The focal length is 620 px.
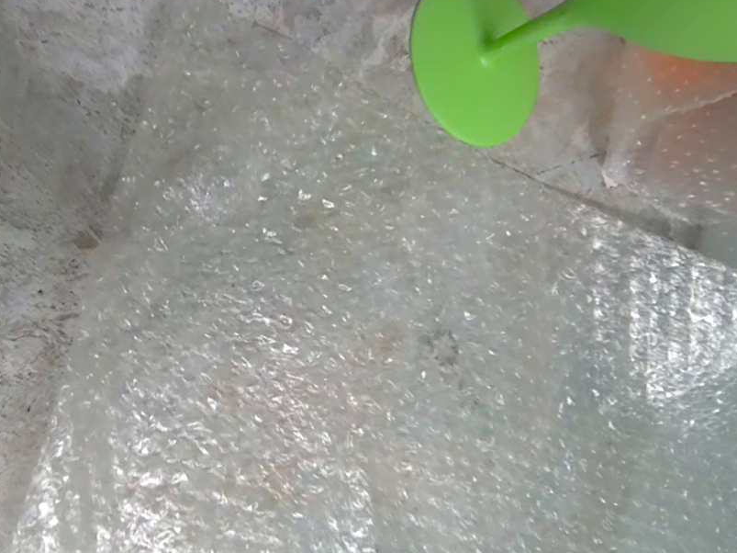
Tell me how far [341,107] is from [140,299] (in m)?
0.111

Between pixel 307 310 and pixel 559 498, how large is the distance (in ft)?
0.518

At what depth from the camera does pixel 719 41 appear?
21.6 cm

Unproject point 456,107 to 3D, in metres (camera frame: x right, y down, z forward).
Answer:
(0.034, -0.069, 0.294)

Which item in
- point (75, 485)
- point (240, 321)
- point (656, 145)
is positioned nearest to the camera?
point (75, 485)

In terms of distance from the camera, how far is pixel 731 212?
35.4 centimetres

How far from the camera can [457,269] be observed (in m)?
0.290

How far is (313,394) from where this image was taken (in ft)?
0.802

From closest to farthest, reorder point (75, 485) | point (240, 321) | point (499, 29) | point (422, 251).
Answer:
point (75, 485), point (240, 321), point (422, 251), point (499, 29)

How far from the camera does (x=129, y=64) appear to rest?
8.10 inches

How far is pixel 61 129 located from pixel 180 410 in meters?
0.101

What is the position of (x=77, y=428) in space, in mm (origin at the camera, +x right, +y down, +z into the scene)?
(-97, 48, 189)

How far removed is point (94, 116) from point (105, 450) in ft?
0.355

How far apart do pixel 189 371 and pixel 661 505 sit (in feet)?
0.869

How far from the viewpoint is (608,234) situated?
34.7 cm

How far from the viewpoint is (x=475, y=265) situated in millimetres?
296

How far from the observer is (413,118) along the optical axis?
0.279m

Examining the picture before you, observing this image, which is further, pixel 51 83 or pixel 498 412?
pixel 498 412

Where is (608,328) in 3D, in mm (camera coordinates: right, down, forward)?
(110, 25, 345)

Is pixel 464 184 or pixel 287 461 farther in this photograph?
pixel 464 184

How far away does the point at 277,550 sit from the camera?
23.2 centimetres

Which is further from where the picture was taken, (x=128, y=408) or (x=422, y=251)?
(x=422, y=251)

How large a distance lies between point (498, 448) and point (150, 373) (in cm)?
16.6
